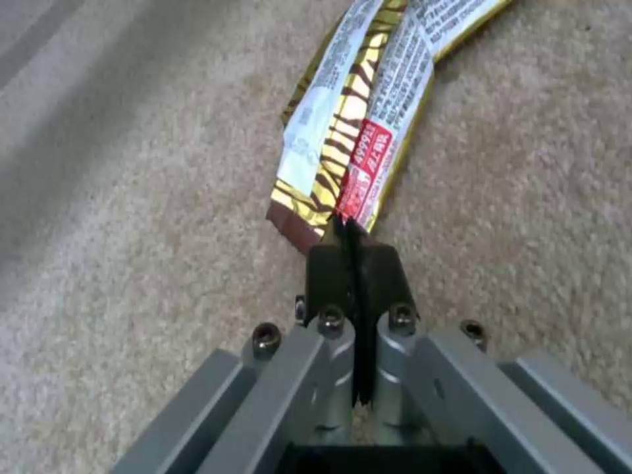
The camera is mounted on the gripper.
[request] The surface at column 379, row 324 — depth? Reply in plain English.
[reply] The image puts the surface at column 379, row 324 at a depth of 9.1 centimeters.
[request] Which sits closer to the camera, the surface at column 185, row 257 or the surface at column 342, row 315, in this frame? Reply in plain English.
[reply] Of the surface at column 185, row 257 and the surface at column 342, row 315, nearest the camera position is the surface at column 342, row 315.
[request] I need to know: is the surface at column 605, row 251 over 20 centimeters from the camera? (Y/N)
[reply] N
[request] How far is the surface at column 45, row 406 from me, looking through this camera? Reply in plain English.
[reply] The image puts the surface at column 45, row 406 at a depth of 15.9 centimeters.
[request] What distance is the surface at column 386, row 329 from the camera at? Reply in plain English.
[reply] The distance between the camera and the surface at column 386, row 329 comes out to 8.9 centimeters.
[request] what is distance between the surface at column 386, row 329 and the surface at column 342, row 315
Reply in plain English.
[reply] Measured in 3D, the distance from the surface at column 386, row 329 to the surface at column 342, row 315 is 1.3 centimeters.
